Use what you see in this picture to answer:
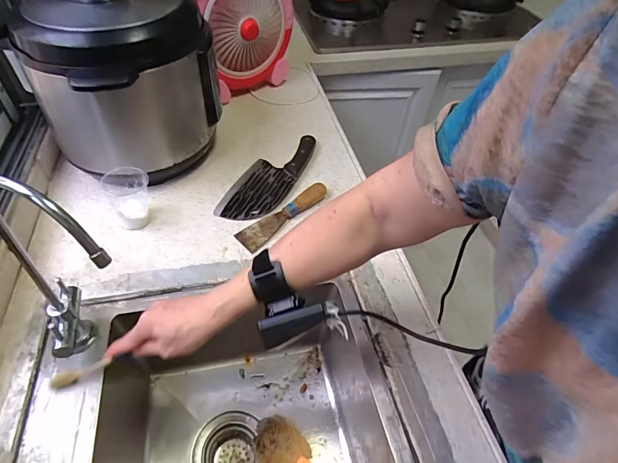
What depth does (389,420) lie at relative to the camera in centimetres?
43.7

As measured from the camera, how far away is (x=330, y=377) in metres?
0.639

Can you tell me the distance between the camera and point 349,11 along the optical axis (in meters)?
1.243

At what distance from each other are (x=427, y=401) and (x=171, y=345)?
28.8 centimetres

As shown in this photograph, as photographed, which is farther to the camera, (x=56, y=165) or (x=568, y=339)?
(x=56, y=165)

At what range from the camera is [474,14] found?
49.73 inches

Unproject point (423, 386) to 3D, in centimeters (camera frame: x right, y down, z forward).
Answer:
(12.9, 17.7, 46.1)

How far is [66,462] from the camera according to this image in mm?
381

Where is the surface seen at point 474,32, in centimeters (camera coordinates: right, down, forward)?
(51.6, -62.9, 123.2)

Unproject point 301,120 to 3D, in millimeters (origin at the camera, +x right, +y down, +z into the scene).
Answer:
(-20, -248, 848)

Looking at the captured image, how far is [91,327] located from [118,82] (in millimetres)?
315

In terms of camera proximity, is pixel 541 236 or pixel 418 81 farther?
pixel 418 81

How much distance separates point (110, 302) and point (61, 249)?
0.132 m

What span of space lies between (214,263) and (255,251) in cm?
6.2

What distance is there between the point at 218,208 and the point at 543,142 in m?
0.497

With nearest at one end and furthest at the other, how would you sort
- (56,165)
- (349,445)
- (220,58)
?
(349,445), (56,165), (220,58)

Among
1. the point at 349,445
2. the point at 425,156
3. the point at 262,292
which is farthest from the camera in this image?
the point at 349,445

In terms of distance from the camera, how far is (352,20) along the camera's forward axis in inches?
47.00

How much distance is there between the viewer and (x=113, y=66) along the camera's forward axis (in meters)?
0.466

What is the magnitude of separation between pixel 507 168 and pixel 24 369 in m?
0.530

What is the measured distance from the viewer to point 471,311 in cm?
130.7

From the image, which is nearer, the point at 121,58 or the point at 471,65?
the point at 121,58

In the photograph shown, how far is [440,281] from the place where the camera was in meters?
1.138
